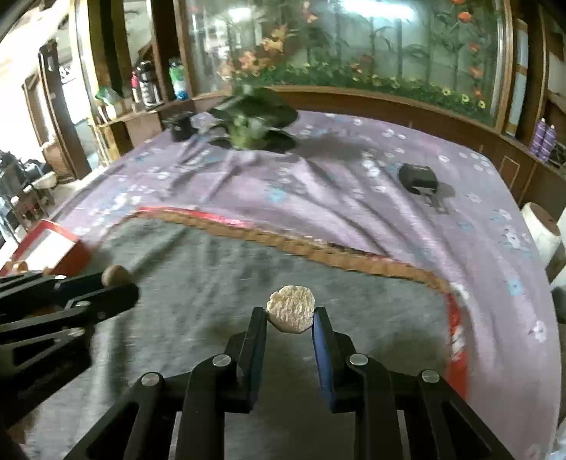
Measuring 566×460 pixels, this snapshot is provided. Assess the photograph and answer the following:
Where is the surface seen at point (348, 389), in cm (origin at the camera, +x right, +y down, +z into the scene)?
(2.1, 5.1, 6.2)

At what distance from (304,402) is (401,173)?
0.978 feet

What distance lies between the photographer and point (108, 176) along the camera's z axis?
425mm

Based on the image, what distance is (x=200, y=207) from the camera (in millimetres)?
272

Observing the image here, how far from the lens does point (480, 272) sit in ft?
0.584

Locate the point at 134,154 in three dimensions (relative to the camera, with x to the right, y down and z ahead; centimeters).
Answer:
(-36.5, -19.7, 48.6)

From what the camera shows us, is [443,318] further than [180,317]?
No

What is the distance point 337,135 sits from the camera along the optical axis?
442 mm

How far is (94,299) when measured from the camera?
10.0 centimetres

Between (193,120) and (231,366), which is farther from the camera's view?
(193,120)

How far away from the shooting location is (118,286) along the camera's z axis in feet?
0.403

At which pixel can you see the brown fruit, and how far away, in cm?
(115,273), 12.7 cm

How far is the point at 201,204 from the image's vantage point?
0.931ft

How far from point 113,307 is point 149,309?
7.0cm

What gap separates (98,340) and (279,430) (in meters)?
0.169

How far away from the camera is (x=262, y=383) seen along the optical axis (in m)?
0.128

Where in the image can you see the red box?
[52, 246]

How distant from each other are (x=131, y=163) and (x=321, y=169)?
431 mm

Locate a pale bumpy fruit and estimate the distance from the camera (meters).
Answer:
(291,308), 0.113 meters
